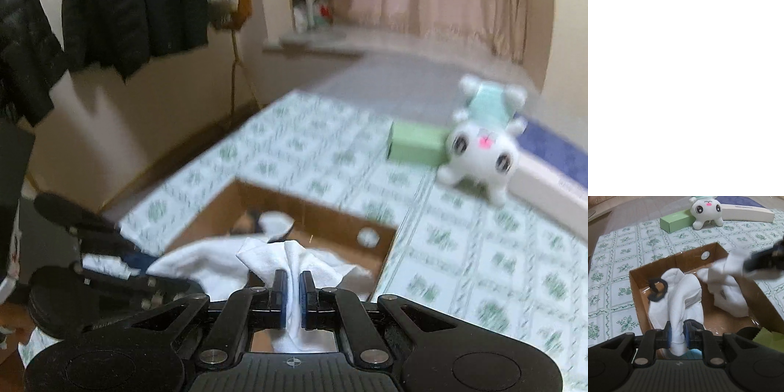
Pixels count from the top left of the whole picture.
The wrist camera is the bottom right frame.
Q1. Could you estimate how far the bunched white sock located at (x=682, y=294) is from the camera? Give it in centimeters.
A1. 15.6cm.

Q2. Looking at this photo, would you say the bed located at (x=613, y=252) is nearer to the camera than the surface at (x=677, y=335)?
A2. No.

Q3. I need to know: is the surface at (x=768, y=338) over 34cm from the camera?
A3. No.

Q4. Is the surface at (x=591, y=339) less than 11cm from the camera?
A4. No.

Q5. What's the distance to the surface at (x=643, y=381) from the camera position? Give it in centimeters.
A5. The depth is 4.4cm.

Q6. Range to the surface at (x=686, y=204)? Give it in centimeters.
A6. 58.8cm or so.

